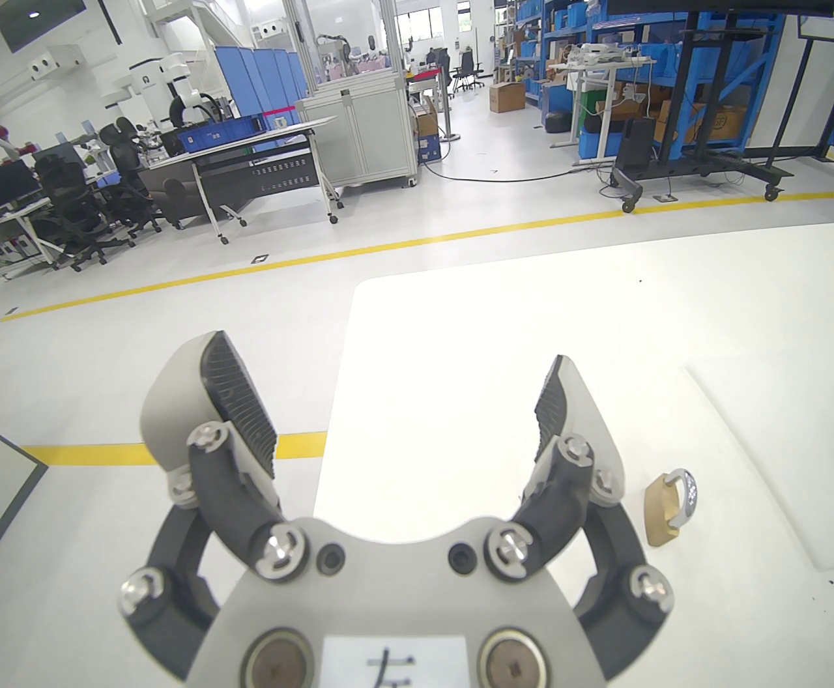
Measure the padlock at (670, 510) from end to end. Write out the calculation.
True size ≈ 4.6 cm
Endpoints: (670, 473), (670, 541)
Apparent size = 541 − 473 = 68 px
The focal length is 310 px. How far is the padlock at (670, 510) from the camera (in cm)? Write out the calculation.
Distance = focal length × true size / apparent size = 310 × 4.6 / 68 = 21.0 cm
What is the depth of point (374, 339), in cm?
41.7
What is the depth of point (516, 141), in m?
3.369
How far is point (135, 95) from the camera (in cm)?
269.6
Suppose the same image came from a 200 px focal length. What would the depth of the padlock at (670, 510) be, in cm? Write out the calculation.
Distance = focal length × true size / apparent size = 200 × 4.6 / 68 = 13.5 cm
